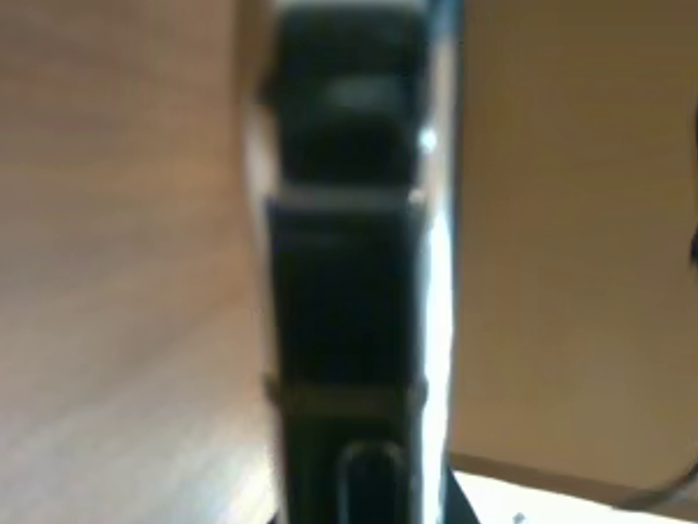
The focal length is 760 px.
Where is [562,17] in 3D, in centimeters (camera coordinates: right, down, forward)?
(25.3, -29.0, 86.7)

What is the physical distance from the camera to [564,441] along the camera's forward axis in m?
0.942

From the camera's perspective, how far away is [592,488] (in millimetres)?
933

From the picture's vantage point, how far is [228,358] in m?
0.437

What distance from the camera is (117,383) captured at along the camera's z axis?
0.323 metres

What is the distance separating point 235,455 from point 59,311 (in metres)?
0.221

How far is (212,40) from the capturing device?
0.366 metres

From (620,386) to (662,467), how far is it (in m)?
0.112

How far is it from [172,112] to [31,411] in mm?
141

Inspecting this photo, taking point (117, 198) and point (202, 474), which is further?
point (202, 474)

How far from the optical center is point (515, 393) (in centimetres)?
95.0

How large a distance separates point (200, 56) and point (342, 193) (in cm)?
32.8

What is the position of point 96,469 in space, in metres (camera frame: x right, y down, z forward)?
(-0.102, 0.084, 0.316)

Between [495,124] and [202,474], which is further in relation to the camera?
[495,124]

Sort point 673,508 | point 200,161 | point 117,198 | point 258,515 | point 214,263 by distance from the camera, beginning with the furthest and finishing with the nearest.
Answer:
point 673,508 > point 258,515 > point 214,263 > point 200,161 > point 117,198

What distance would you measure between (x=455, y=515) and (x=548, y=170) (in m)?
0.858

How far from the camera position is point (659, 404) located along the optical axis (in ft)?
2.945

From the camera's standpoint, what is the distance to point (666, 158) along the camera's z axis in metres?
0.852

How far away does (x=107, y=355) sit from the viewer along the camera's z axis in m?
0.312

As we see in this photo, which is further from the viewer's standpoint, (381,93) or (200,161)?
(200,161)

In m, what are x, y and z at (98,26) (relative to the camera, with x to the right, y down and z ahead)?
(-0.092, -0.087, 0.277)

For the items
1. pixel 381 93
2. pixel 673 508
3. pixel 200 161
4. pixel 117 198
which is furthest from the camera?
pixel 673 508

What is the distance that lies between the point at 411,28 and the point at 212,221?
1.155 ft
